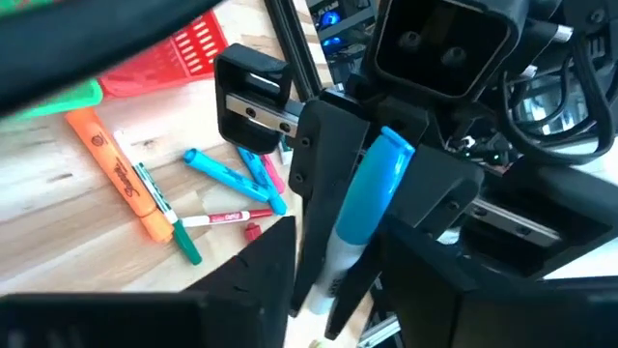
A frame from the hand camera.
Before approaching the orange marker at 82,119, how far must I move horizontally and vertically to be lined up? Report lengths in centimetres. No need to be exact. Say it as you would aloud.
Eighteen centimetres left, two centimetres up
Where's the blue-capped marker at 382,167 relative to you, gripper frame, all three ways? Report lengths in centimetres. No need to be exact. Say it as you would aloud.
One centimetre right, three centimetres up, one centimetre back
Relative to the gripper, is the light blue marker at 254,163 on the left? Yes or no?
Yes
